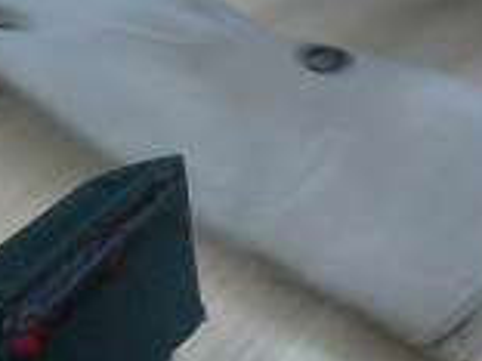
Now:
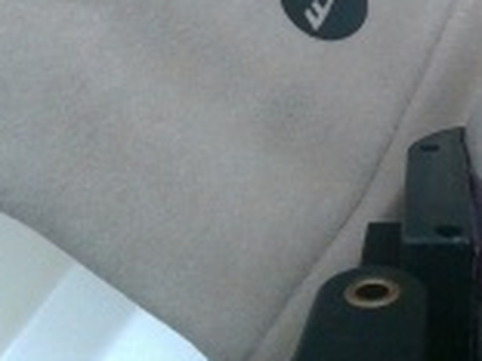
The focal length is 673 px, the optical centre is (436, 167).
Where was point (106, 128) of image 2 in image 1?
out of view
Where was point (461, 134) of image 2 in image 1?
moved
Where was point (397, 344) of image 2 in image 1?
on the gripper
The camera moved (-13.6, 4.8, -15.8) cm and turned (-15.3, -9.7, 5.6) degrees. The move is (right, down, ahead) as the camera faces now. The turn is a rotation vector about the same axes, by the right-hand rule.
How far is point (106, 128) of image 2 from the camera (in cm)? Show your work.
Same point in image 1: out of view, so can't triangulate
Estimated depth: about 11.0 cm
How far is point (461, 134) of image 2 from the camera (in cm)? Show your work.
Same point in image 1: it moved, so can't triangulate
Estimated depth: about 11.1 cm
